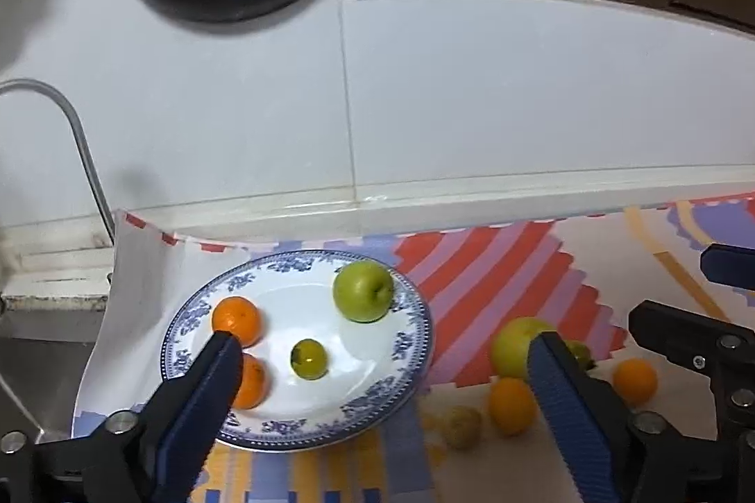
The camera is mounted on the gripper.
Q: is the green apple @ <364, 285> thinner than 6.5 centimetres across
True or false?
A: True
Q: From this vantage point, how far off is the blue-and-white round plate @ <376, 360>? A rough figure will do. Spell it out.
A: Thirty-one centimetres
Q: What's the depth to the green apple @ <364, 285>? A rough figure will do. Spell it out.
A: Thirty-three centimetres
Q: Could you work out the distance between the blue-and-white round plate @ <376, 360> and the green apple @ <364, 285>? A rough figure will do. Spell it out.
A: Six centimetres
